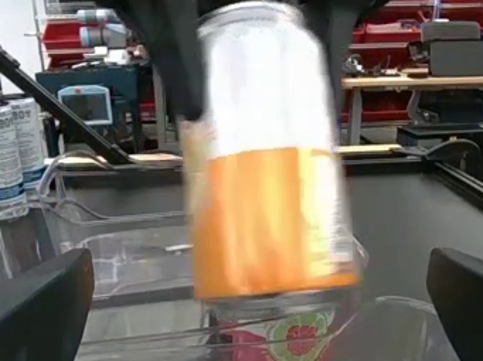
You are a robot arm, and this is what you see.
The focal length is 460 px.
[request] How far in front of the tool tip does the orange can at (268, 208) sit along the gripper's pointing direction, ignoring sideways offset?
a) 52mm
b) 101mm
[reply] a) 52mm
[request] For the orange can, what's the left/right correction for the gripper? Roughly is fine.
[reply] 7mm right
